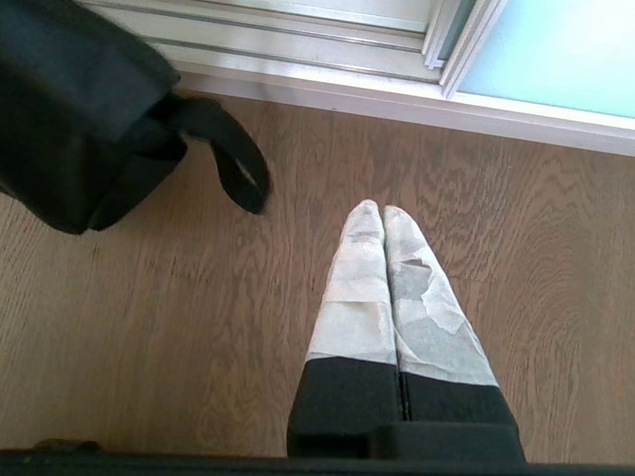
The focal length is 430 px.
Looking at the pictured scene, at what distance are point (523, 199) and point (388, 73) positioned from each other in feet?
0.829

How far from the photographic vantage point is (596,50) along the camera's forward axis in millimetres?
388

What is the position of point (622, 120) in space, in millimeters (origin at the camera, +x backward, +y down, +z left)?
(-504, -145, -378)

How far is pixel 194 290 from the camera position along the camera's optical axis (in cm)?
57.7

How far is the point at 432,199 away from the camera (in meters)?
0.578

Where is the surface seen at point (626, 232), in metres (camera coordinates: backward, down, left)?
(-0.571, -0.008, -0.434)

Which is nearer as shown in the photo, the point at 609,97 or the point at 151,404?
the point at 609,97

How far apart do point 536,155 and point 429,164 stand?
6.00 inches

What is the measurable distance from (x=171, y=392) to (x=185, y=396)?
0.019 metres

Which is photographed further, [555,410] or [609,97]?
[555,410]

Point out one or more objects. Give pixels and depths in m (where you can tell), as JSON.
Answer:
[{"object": "frosted pale blue-green sliding door", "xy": [610, 59], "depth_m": 0.397}, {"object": "black webbing strap", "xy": [233, 161]}]

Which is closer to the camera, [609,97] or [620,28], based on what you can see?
[620,28]

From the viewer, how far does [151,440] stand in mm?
559

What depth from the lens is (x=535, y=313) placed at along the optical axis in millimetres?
563

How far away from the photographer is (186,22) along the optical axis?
0.548 metres

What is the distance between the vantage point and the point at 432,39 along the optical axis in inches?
19.01

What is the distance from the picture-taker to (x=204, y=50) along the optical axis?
54.6cm

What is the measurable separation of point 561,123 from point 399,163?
0.693 ft
